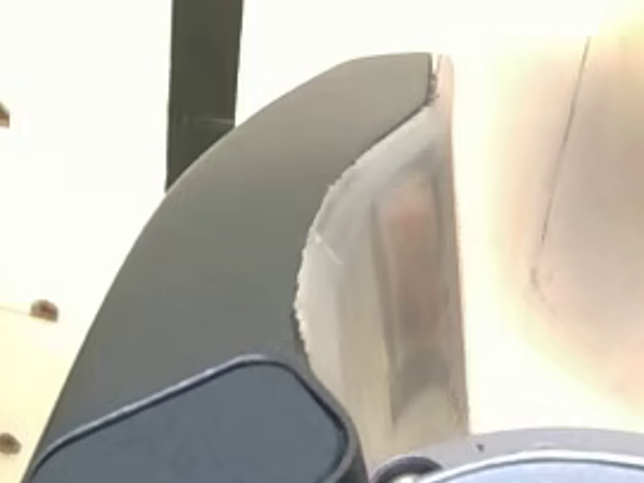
1. The spot at pixel 212,136: more than 17 cm from the lens or not?
(a) Yes
(b) No
(a)
2. The spot at pixel 253,405: more than 4.8 cm from the lens or not?
(a) Yes
(b) No
(a)
3. The spot at pixel 538,358: more than 61 cm from the lens or not?
(a) Yes
(b) No
(b)
4. The spot at pixel 592,84: more than 40 cm from the lens or not?
(a) Yes
(b) No
(b)
5. The spot at pixel 514,336: more than 60 cm from the lens or not?
(a) No
(b) Yes
(a)
6. The spot at pixel 512,20: more than 10 cm from the lens or not?
(a) Yes
(b) No
(a)
7. Is distance camera to the spot at pixel 531,398 smaller than 10 cm?
(a) No
(b) Yes
(a)
